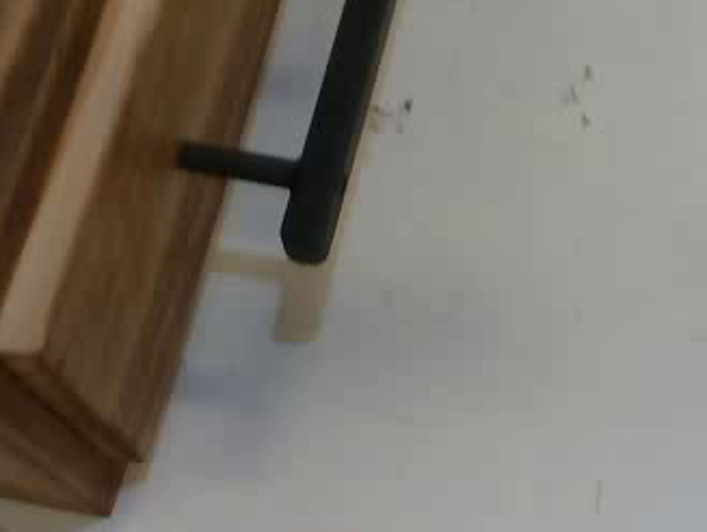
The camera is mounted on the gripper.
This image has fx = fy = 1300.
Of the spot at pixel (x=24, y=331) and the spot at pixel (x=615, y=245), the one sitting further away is the spot at pixel (x=615, y=245).
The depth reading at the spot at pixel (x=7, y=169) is 14.3 inches.
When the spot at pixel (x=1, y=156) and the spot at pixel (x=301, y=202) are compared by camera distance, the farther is the spot at pixel (x=301, y=202).
